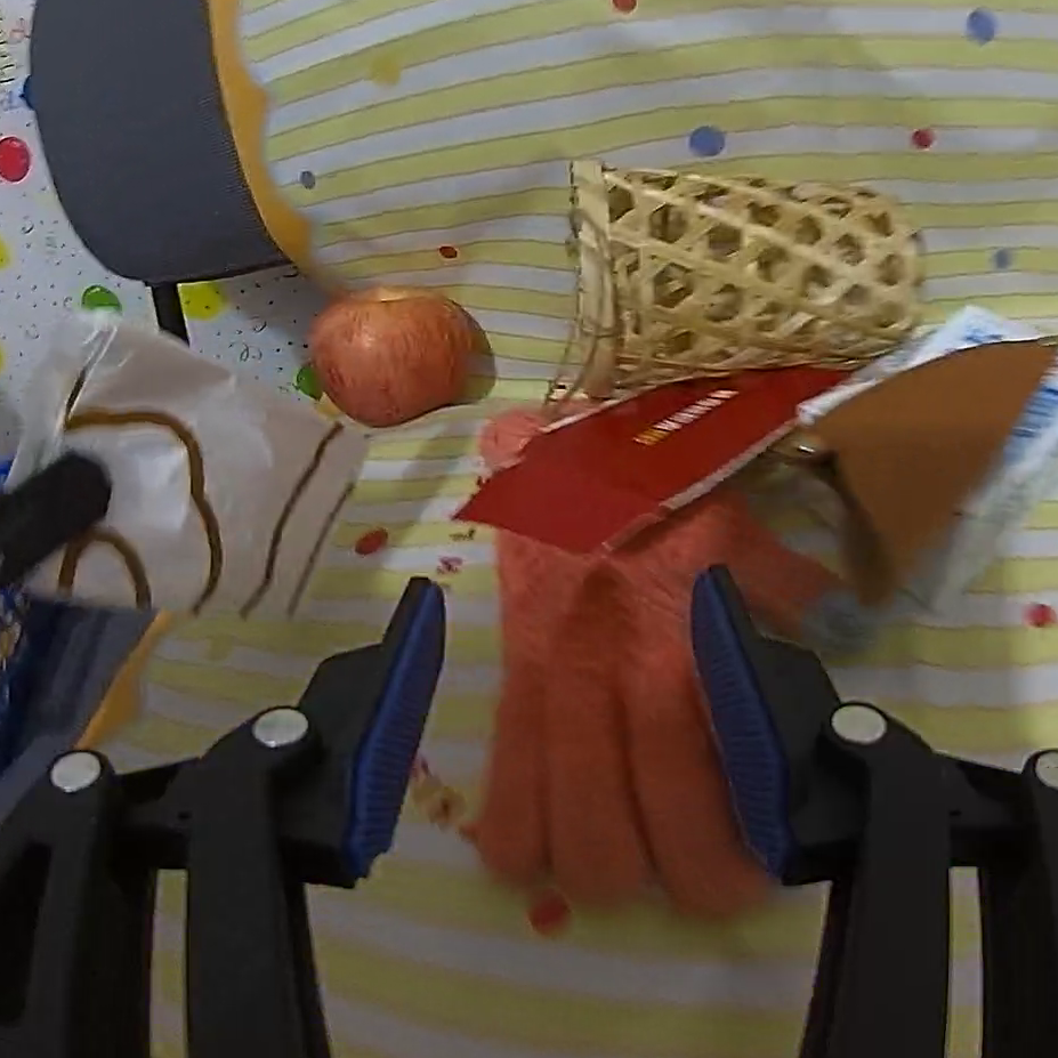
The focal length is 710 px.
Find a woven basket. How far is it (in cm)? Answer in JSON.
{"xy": [701, 274], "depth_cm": 22.4}
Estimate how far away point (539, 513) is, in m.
0.199
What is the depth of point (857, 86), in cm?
24.5
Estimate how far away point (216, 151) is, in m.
0.318
